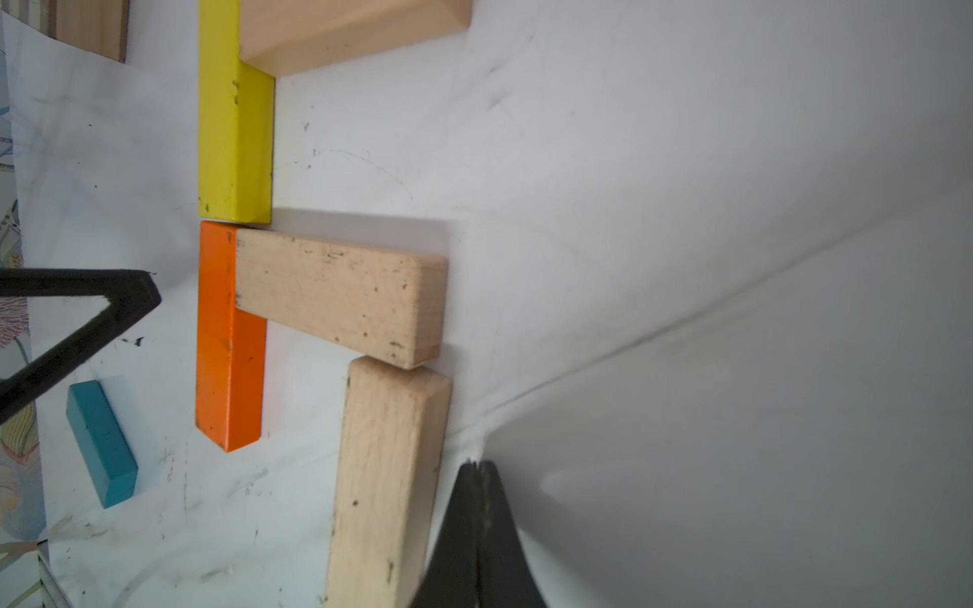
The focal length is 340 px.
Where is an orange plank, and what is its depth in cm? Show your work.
Position in the image: (231, 332)
Edge pixels: (228, 451), (234, 225)
Size in the image = sqrt((234 - 228)^2 + (451 - 225)^2) = 226 px
Real size: about 8.6 cm
Distance = focal length * real size / size in the image = 340 * 8.6 / 226 = 12.9 cm
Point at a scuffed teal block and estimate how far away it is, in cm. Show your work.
Position in the image: (103, 444)
Edge pixels: (79, 383), (125, 499)
Size in the image = sqrt((125 - 79)^2 + (499 - 383)^2) = 125 px
Real size: about 8.7 cm
Distance = focal length * real size / size in the image = 340 * 8.7 / 125 = 23.7 cm
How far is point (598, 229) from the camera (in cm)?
7.8
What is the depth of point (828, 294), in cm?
6.1
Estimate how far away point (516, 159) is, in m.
0.086
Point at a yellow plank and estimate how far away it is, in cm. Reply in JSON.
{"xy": [234, 85], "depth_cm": 12.0}
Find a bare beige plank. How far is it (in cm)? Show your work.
Position in the image: (360, 296)
Edge pixels: (330, 341), (345, 243)
Size in the image = sqrt((345 - 330)^2 + (341 - 243)^2) = 99 px
Real size: about 2.8 cm
Distance = focal length * real size / size in the image = 340 * 2.8 / 99 = 9.6 cm
